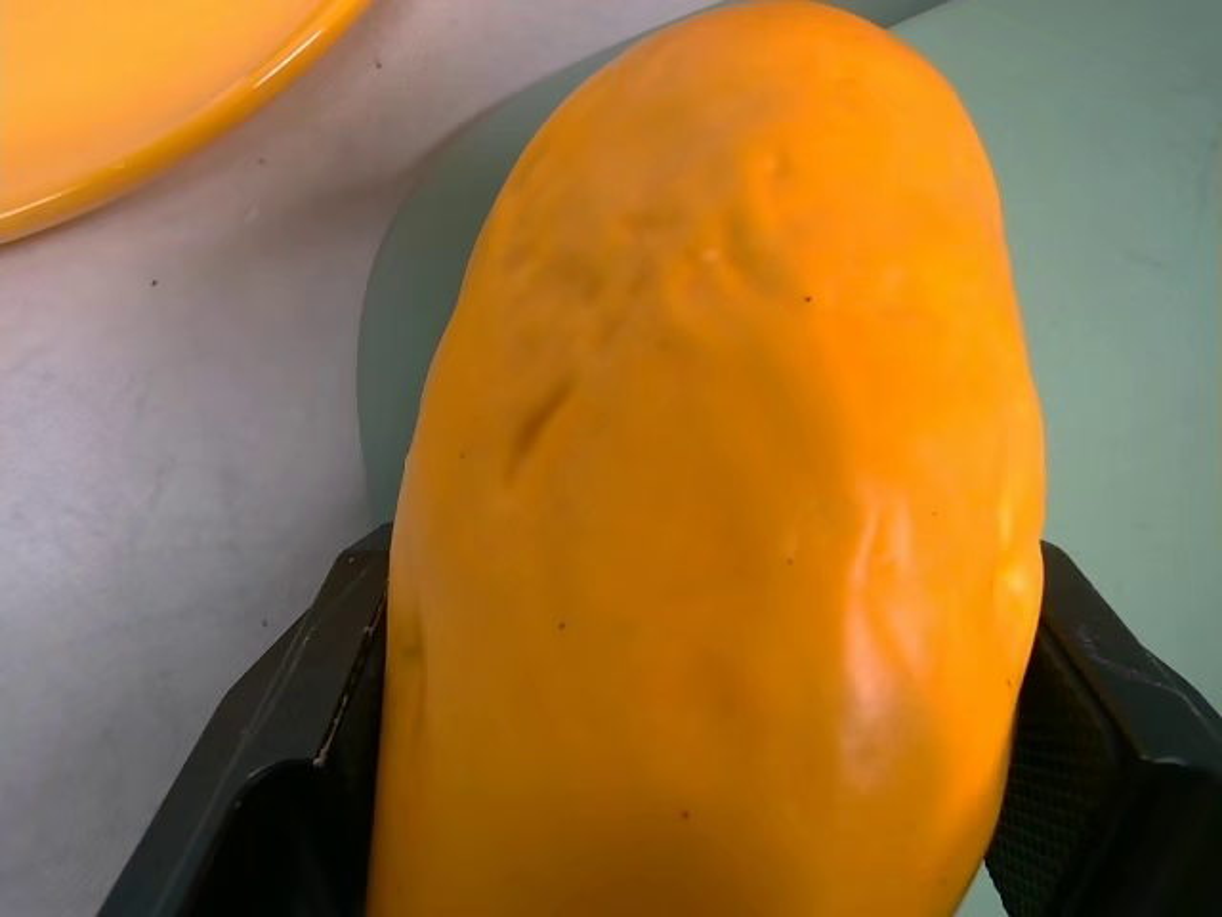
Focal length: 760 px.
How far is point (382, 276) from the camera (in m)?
0.12
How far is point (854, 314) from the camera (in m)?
0.06
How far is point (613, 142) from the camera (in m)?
0.07
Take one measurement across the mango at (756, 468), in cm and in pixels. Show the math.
True span ≈ 5.5 cm
Opposite edges: (410, 447), (1043, 486)
Apparent span = √((1043 - 410)² + (486 - 447)²) = 634 px
